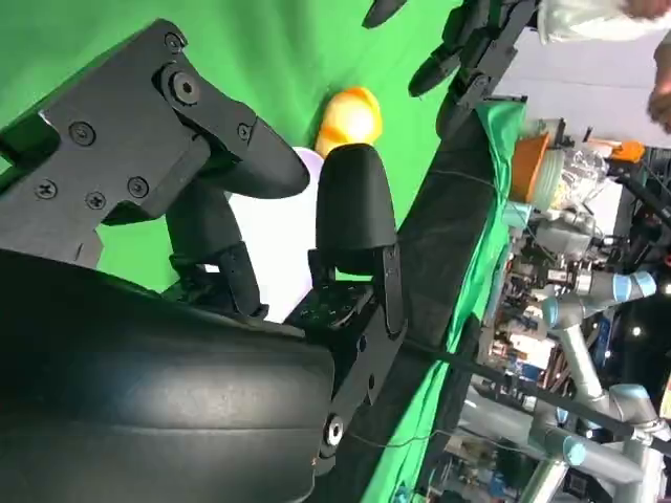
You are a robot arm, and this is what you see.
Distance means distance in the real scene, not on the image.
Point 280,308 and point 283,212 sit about 10 cm from each other.
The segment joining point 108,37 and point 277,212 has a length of 22 cm.
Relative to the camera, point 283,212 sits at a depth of 41 cm.
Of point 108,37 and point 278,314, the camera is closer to point 108,37.
